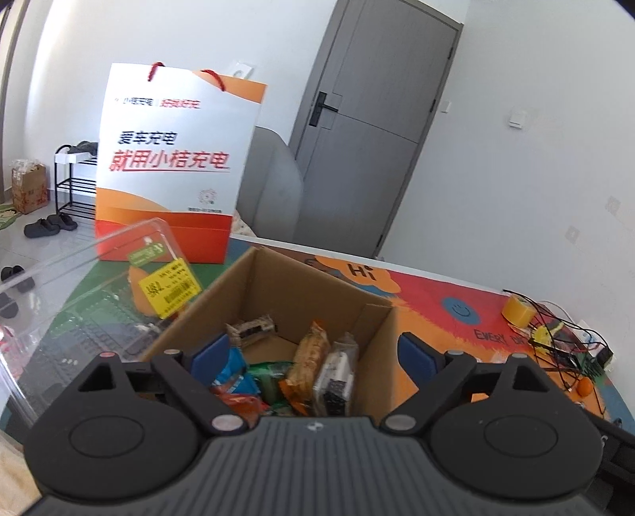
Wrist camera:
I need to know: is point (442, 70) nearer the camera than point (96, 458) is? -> no
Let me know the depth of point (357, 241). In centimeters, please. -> 222.0 centimeters
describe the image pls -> A black gripper with blue pads faces an open box of packaged snacks on a colorful tabletop, with a clear plastic container, a white and orange paper bag and some tangled wires around it, and a grey door behind.
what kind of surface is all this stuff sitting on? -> It's a table with a colorful, cartoon-printed covering in red, orange, green and blue.
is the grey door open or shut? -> shut
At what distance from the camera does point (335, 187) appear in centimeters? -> 197.5 centimeters
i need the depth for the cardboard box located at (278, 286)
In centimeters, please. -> 30.5 centimeters
